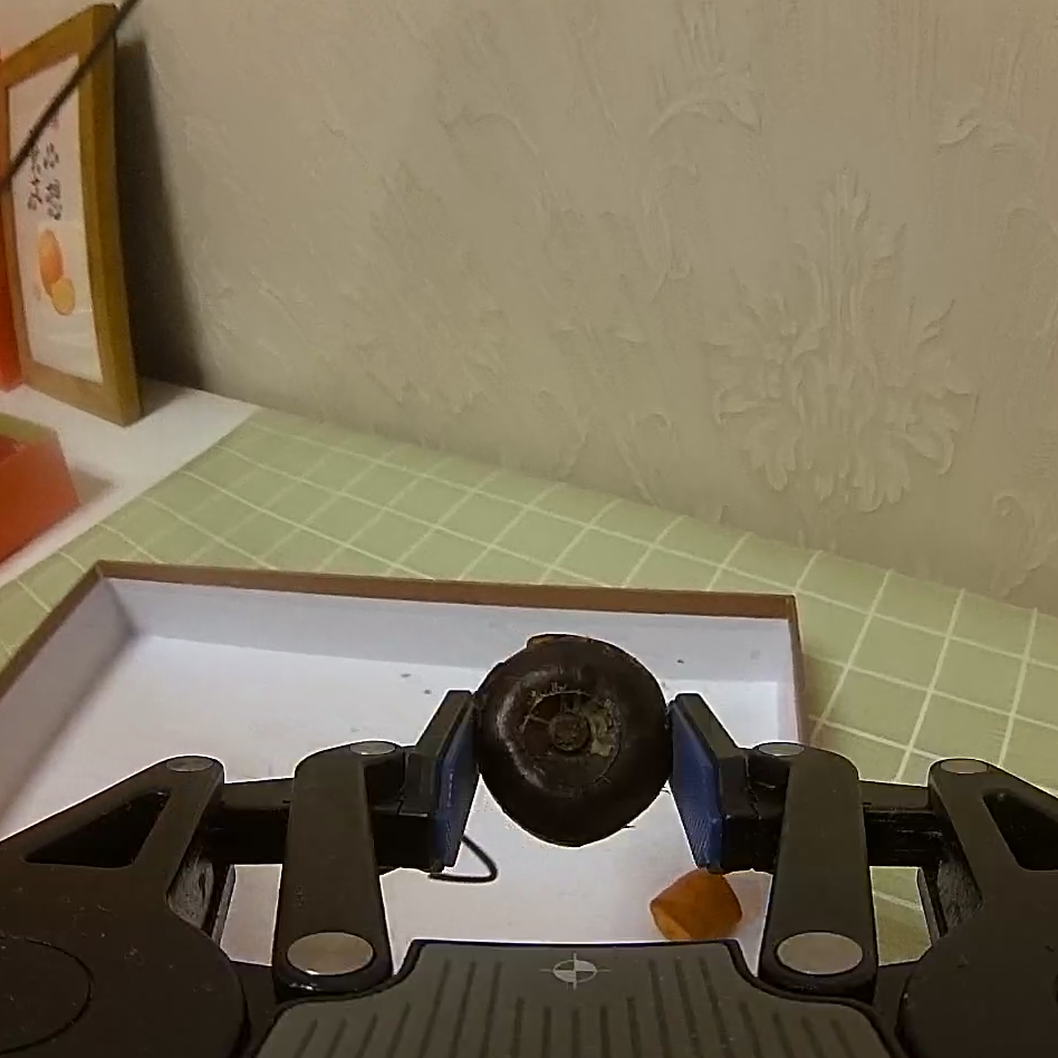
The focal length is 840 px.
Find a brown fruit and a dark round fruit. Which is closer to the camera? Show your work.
Brown fruit: pixel (696, 906), depth ~ 23.4 cm
Dark round fruit: pixel (573, 720), depth ~ 13.4 cm
Comparison: 13.4 < 23.4
Closer: dark round fruit
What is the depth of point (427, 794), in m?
0.097
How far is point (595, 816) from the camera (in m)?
0.129
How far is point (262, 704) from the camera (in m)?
0.346
